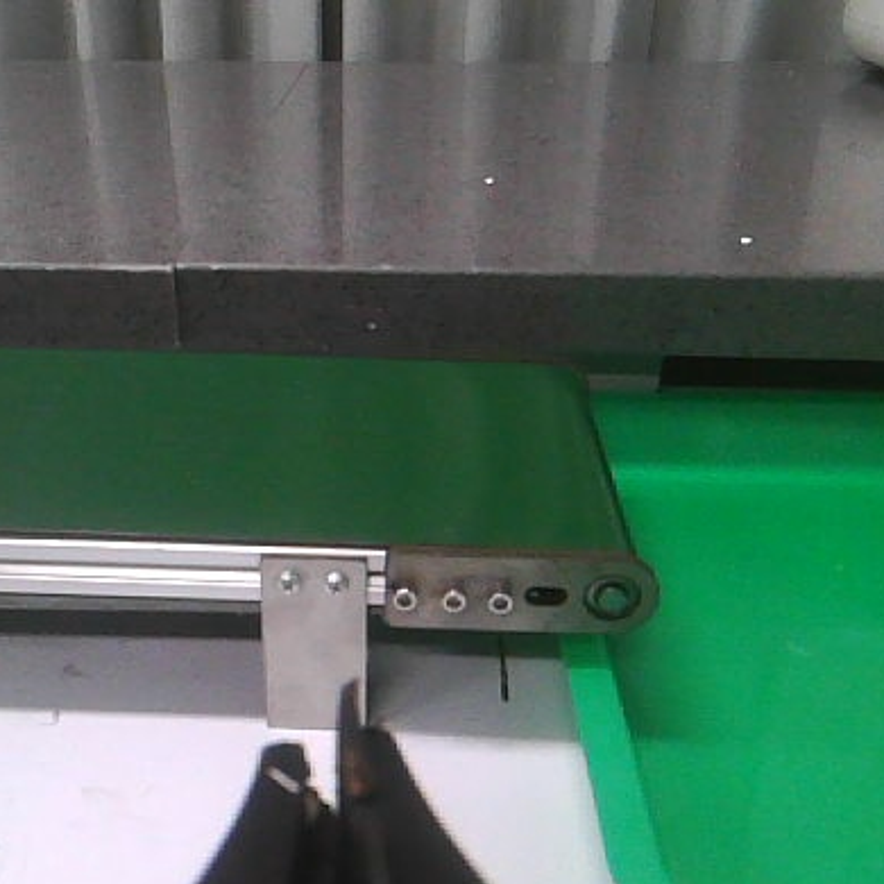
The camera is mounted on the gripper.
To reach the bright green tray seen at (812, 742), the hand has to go right.
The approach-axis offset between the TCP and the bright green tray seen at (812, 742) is 21.7 cm.
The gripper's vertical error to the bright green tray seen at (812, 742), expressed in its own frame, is 12.4 cm down.
